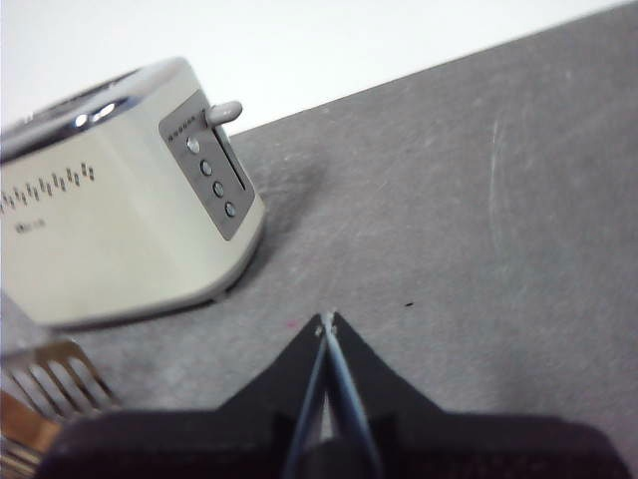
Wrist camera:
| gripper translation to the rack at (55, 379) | 20.7 centimeters to the left / 15.3 centimeters down / 17.8 centimeters forward |
